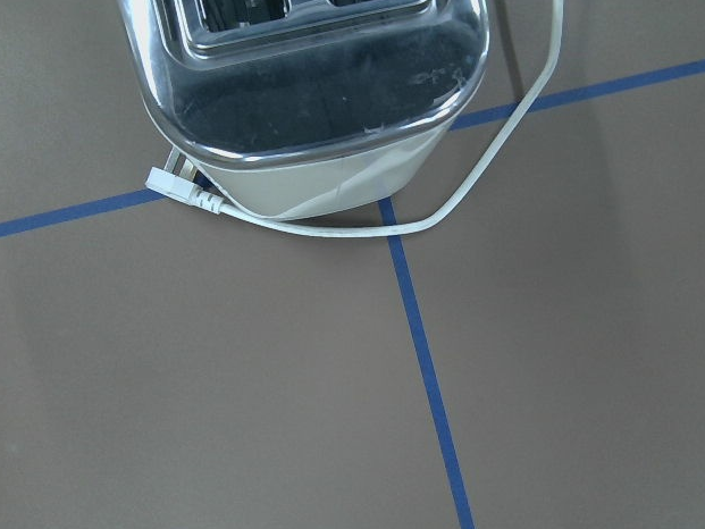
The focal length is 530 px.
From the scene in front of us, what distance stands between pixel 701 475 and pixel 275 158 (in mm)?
404

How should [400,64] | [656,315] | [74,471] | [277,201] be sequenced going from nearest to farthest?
1. [400,64]
2. [277,201]
3. [74,471]
4. [656,315]

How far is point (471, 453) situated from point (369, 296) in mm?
139

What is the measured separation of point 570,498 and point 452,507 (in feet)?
0.294

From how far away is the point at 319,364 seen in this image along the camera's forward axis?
0.391 m

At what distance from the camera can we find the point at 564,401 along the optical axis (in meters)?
0.397

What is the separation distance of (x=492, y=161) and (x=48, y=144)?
13.13 inches

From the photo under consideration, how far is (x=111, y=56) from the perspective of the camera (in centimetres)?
39.7

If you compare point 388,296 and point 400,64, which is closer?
point 400,64

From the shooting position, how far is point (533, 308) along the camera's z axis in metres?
0.400

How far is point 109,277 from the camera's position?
1.273 feet

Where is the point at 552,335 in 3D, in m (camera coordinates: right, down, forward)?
(0.152, 0.054, 0.399)

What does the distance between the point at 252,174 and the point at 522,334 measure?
25.7 centimetres

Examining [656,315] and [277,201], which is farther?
[656,315]

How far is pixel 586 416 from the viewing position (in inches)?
15.63

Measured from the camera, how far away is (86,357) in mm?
384

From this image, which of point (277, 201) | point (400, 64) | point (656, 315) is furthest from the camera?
point (656, 315)

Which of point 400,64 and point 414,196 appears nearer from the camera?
point 400,64

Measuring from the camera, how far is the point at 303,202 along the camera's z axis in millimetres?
320

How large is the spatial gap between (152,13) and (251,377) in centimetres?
25.4

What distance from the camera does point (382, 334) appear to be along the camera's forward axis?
394 mm

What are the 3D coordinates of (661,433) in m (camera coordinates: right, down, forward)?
(0.235, 0.129, 0.399)

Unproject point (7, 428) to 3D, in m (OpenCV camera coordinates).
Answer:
(-0.250, 0.119, 0.379)
